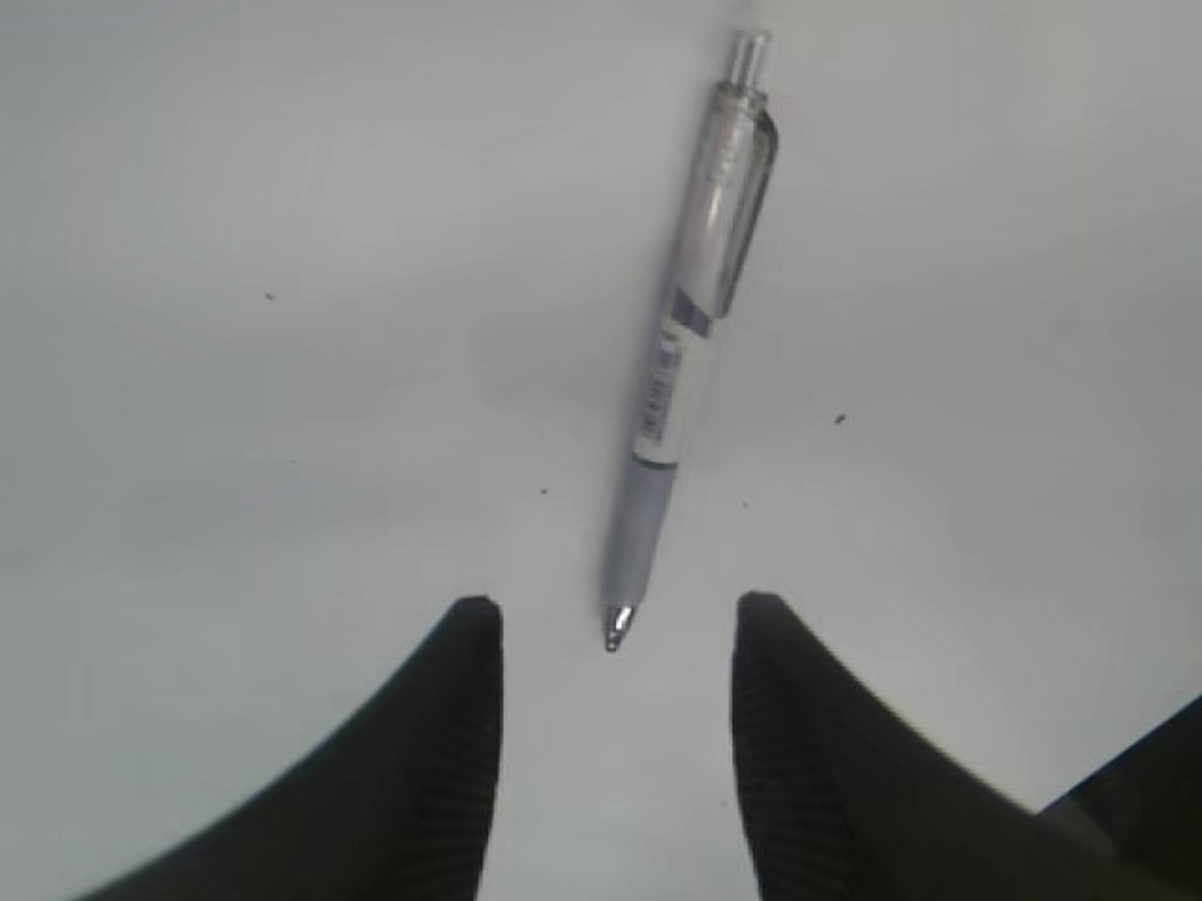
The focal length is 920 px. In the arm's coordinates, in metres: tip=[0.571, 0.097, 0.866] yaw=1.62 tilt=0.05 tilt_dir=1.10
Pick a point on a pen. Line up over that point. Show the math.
Pen: at (686, 366)
Where the gripper would land: (596, 390)
Offset right in the picture ~ 0.019 m
Offset up in the picture ~ 0.008 m
Picture right, in the arm's axes = (cos(yaw), sin(yaw)) = (cos(1.62), sin(1.62)) = (-0.049, 0.999)
Picture up, in the arm's axes = (-sin(yaw), cos(yaw)) = (-0.999, -0.049)
Move = offset right * picture right + offset up * picture up = 0.019 * (-0.049, 0.999) + 0.008 * (-0.999, -0.049) = (-0.009, 0.019) m
Goal = tip + move = (0.571, 0.097) + (-0.009, 0.019) = (0.562, 0.116) m
Distance to move = sqrt((-0.009)**2 + 0.019**2) = 0.021 m
Lined up to begin with (within 0.02 m)? 0.021 >= 0.02, so no
